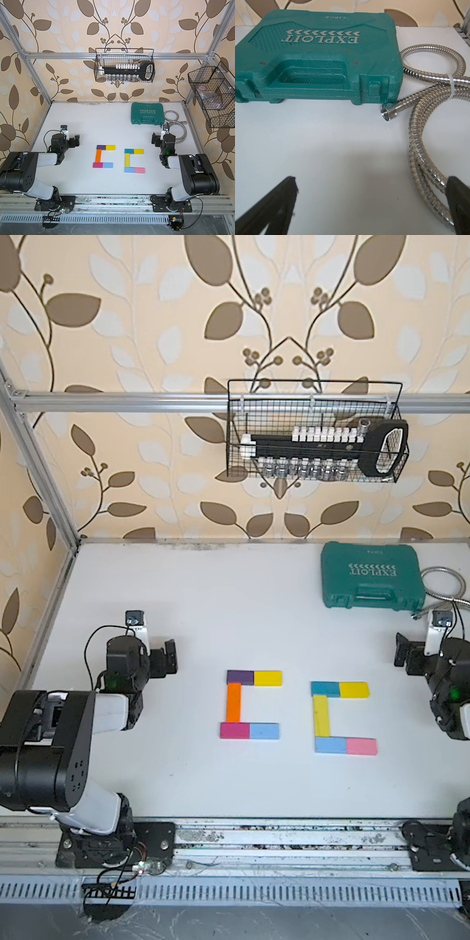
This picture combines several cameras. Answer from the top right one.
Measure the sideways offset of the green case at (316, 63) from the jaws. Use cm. left: 7.9 centimetres
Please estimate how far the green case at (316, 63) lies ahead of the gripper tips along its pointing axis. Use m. 0.155 metres
